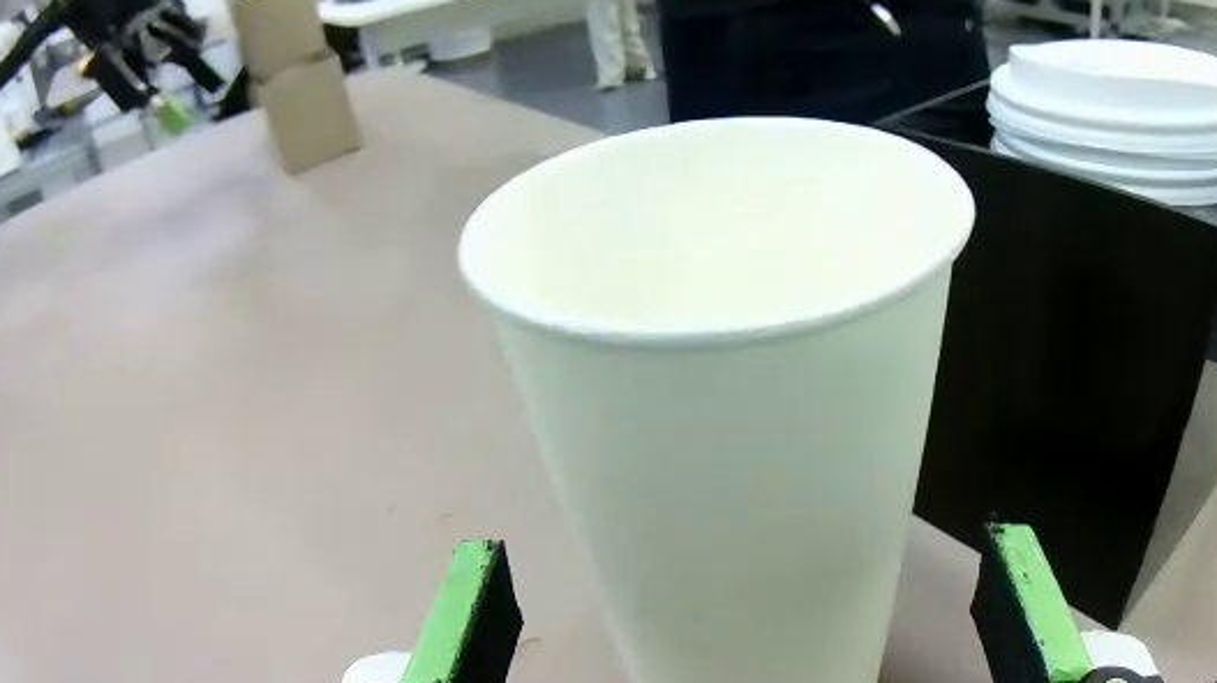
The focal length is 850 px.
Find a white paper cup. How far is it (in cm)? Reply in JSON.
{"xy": [760, 340], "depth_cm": 11.0}
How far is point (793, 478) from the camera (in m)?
0.127
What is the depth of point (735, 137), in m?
0.175
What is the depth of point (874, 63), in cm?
61.5
